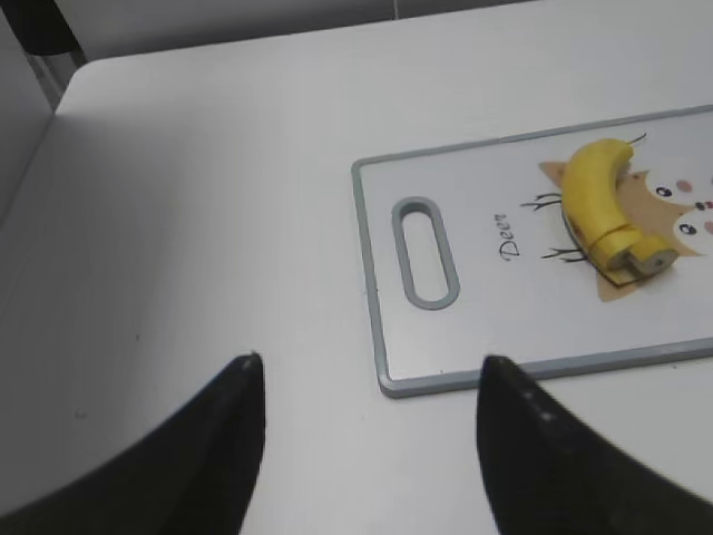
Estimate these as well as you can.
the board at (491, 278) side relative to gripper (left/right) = right
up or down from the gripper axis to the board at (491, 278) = down
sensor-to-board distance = 397 millimetres
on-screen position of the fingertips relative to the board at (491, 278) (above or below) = below
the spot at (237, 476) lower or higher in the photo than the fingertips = lower
